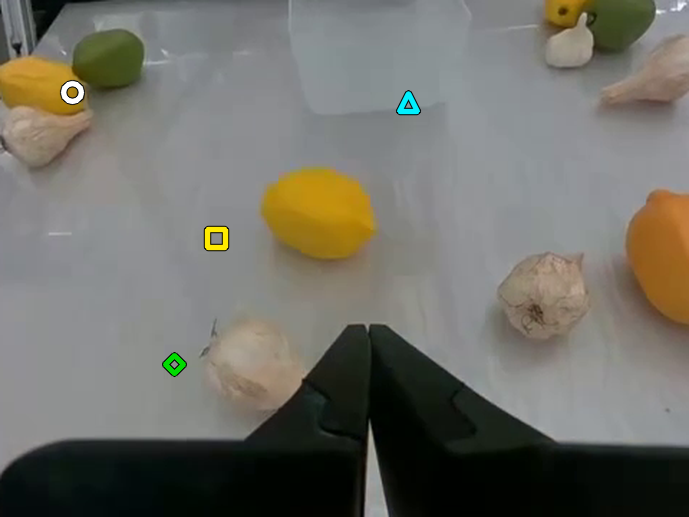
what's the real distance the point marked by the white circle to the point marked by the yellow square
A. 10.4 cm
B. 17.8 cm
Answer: B. 17.8 cm
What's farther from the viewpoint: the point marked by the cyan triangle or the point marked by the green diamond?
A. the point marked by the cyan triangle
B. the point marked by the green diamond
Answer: A. the point marked by the cyan triangle
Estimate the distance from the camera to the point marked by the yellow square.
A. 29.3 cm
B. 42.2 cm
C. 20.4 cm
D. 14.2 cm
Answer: A. 29.3 cm
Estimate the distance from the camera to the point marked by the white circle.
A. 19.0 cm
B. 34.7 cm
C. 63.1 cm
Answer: B. 34.7 cm
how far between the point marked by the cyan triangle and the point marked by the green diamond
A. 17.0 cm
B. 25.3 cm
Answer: B. 25.3 cm
